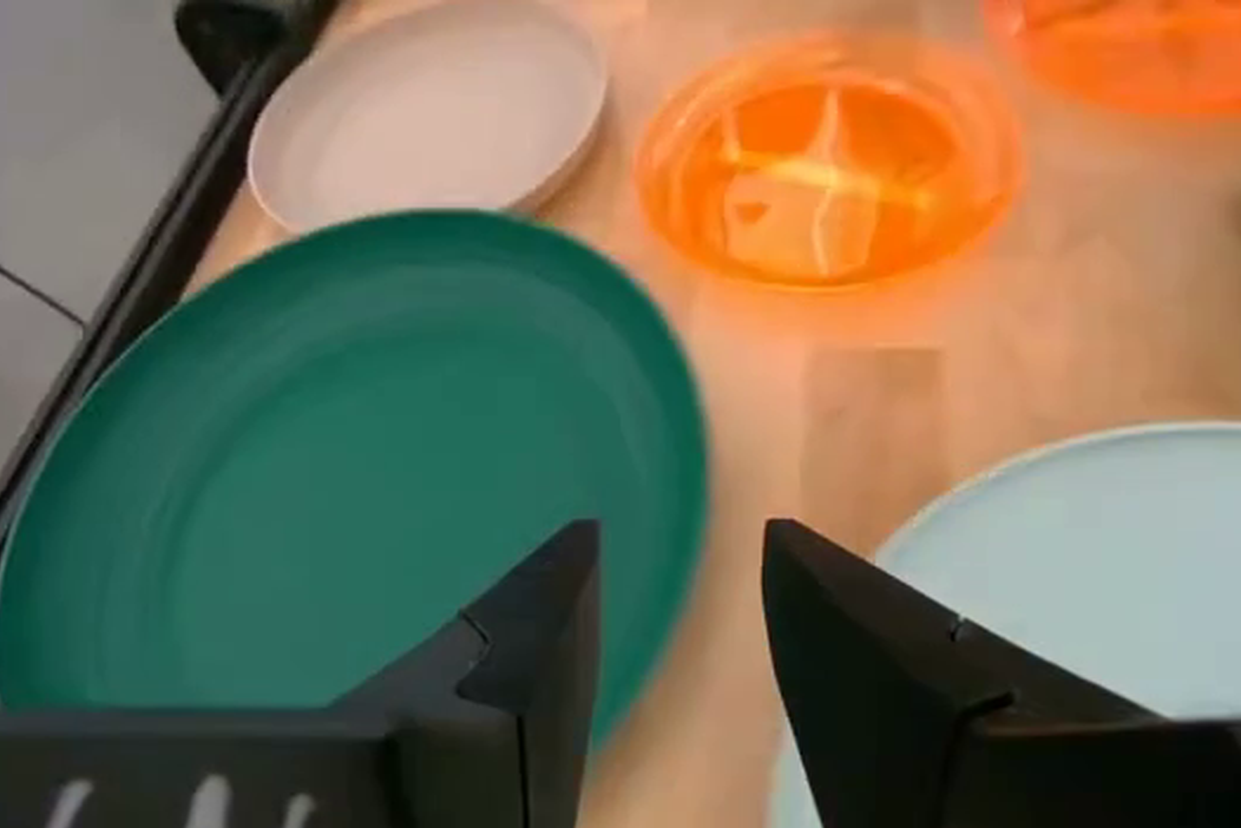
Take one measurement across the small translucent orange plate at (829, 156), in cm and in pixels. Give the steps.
Physical size ≈ 16.3 cm
Edge pixels: (646, 206), (1009, 115)
Size in the image = √((1009 − 646)² + (206 − 115)²) = 374 px
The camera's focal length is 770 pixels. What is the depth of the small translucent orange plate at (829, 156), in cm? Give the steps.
Depth = focal length × physical size / size in the image = 770 × 16.3 / 374 = 33.6 cm
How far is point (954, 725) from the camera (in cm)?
6.1
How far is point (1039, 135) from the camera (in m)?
0.322
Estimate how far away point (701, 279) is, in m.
0.316
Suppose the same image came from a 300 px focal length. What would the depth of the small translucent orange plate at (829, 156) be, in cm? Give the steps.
Depth = focal length × physical size / size in the image = 300 × 16.3 / 374 = 13.1 cm
